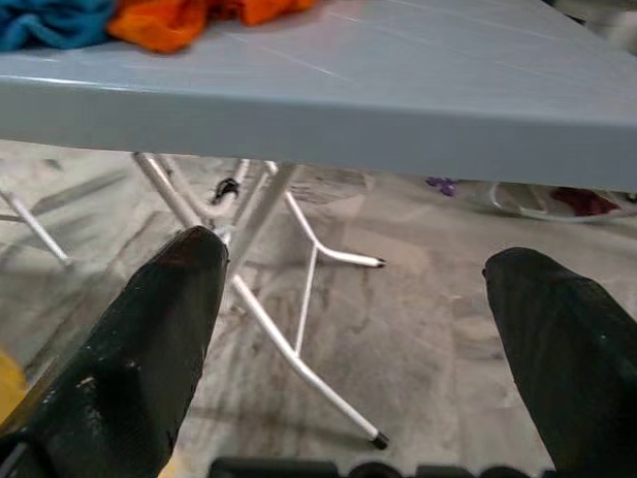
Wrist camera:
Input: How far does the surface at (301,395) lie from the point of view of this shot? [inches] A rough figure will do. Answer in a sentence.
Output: The surface at (301,395) is at a depth of 35 inches.
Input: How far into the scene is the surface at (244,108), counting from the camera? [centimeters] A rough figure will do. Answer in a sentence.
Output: Relative to the camera, the surface at (244,108) sits at a depth of 24 centimeters.
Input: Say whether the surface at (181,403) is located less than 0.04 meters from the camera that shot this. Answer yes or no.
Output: No
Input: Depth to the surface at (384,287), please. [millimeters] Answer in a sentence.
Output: The z-distance from the camera to the surface at (384,287) is 1118 millimeters.
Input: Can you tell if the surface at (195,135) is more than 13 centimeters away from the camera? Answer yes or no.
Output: Yes
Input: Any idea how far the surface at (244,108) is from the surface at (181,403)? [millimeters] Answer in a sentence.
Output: Between the surface at (244,108) and the surface at (181,403), the distance is 193 millimeters.
